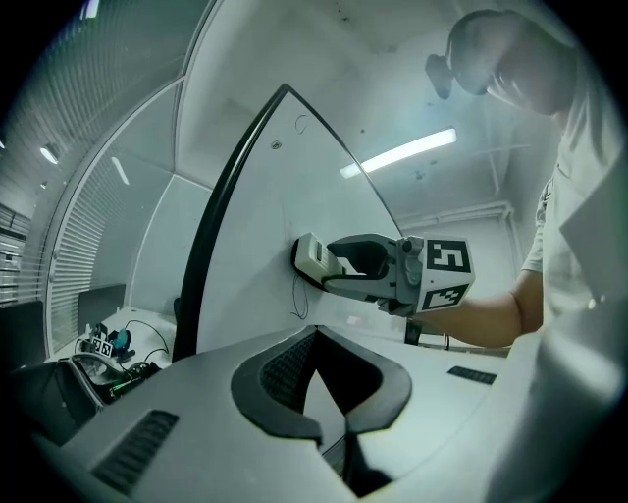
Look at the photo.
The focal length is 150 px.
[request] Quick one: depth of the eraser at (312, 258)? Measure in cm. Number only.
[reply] 18.3
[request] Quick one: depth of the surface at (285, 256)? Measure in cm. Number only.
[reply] 20.2
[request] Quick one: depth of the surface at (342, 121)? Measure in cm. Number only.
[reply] 180.4
